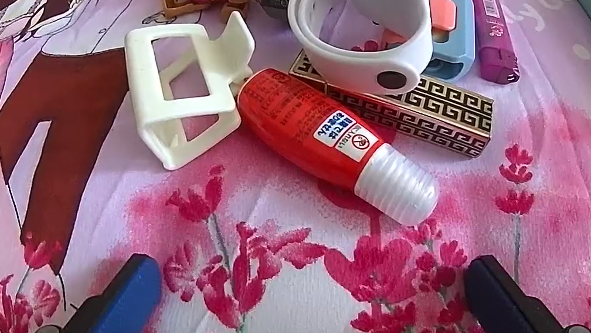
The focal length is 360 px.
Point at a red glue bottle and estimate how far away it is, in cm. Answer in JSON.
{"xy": [294, 118], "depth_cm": 11.6}
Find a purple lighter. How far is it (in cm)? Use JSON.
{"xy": [496, 57], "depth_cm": 14.9}
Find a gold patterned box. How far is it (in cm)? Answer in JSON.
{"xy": [447, 115], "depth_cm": 12.3}
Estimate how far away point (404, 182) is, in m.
0.107
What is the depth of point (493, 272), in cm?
8.9
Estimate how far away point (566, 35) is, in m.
0.175
